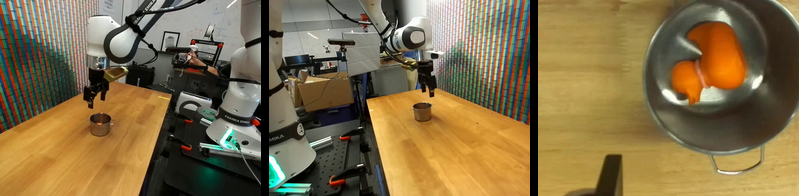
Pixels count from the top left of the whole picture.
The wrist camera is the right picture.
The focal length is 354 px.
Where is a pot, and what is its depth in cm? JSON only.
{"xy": [782, 66], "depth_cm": 23.3}
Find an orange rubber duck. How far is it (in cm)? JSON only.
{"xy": [724, 58], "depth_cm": 23.0}
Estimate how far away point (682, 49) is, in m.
0.249
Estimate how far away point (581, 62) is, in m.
0.265
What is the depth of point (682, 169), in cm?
30.0
